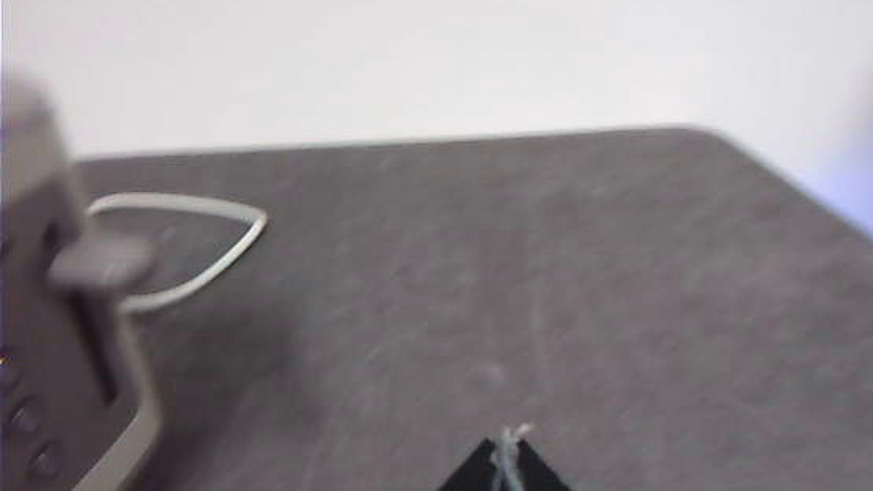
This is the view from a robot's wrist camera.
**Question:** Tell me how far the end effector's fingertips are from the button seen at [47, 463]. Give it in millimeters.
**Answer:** ~211 mm

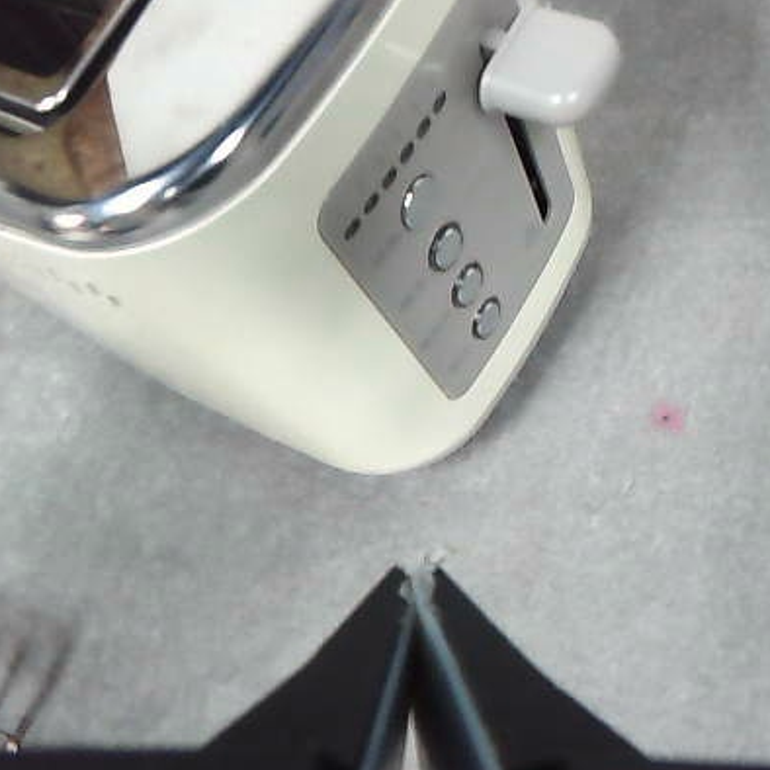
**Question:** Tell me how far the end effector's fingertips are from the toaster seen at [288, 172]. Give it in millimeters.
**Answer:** ~95 mm

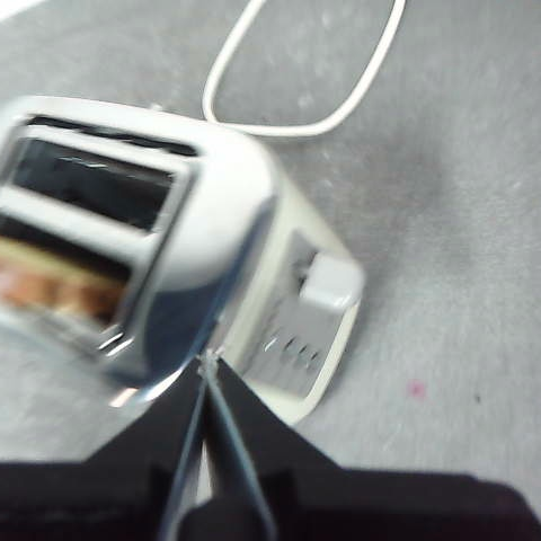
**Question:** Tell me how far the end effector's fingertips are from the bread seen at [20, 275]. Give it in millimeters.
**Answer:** ~140 mm

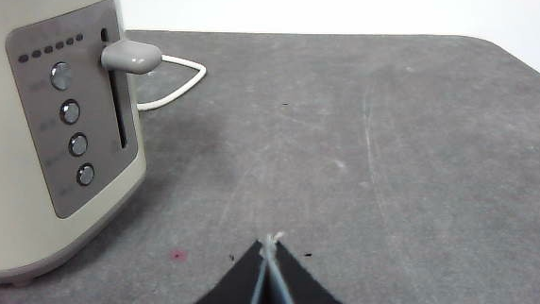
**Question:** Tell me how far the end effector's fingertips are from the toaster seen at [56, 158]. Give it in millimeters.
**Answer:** ~159 mm

